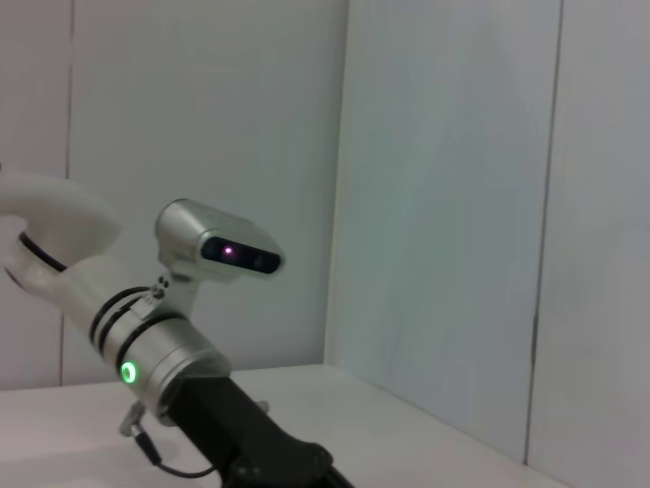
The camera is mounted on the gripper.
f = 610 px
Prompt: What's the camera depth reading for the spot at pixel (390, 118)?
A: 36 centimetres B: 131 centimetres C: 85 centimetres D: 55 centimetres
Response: C

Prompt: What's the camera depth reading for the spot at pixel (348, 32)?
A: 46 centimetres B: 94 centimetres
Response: B

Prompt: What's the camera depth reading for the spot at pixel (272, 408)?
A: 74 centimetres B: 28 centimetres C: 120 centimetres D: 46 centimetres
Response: A

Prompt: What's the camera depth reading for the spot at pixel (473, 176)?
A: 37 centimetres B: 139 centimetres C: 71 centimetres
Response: C

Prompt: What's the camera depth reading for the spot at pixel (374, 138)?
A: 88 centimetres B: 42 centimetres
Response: A

